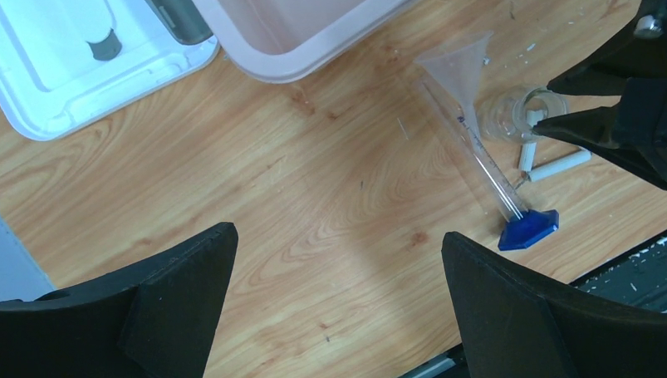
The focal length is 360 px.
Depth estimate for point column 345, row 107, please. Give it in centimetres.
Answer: 33.0 cm, roughly.
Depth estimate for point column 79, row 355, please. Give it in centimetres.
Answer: 6.3 cm, roughly.
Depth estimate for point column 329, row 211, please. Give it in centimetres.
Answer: 34.5 cm, roughly.
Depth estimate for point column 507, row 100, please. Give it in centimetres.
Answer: 30.7 cm, roughly.
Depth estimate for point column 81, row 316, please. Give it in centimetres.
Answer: 6.3 cm, roughly.
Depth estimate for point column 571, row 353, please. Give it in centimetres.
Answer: 6.5 cm, roughly.
